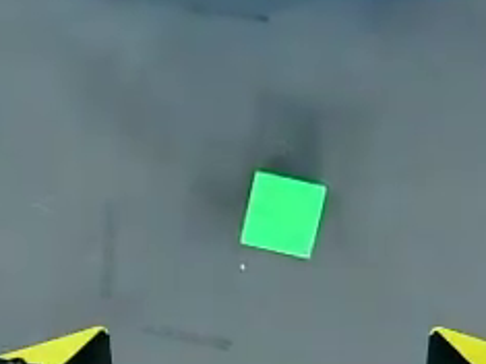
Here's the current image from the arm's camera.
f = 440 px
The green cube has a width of 0.028 meters.
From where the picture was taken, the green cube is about 0.168 meters away.
